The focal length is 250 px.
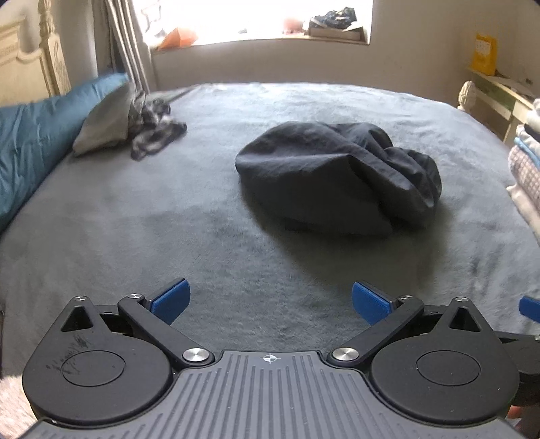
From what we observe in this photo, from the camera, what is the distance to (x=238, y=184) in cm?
37.0

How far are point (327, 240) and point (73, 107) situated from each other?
2.694ft

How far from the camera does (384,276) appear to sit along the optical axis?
25.5 centimetres

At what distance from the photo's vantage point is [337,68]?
3.936 ft

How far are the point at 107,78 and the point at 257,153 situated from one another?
872 mm

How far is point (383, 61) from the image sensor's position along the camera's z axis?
3.663 feet

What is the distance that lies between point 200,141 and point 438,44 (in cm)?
149.4

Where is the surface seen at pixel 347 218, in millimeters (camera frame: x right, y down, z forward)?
(84, -4, 270)

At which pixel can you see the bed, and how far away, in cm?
(202, 236), 30.2 cm

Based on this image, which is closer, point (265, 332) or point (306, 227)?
point (265, 332)

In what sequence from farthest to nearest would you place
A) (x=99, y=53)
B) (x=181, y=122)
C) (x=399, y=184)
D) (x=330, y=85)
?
1. (x=99, y=53)
2. (x=330, y=85)
3. (x=181, y=122)
4. (x=399, y=184)

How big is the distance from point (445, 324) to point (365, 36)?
1.61m

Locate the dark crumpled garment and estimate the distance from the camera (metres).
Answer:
[337,178], 0.261 metres

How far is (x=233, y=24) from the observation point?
4.836 feet

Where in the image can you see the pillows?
(50, 134)

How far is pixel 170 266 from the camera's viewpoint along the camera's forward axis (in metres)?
0.27

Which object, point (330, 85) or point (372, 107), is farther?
point (330, 85)

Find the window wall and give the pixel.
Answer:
[256, 17]

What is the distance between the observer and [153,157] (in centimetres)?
45.1

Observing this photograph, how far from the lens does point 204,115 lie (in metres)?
0.58

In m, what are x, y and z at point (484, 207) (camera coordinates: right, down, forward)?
(0.382, -0.027, 0.326)
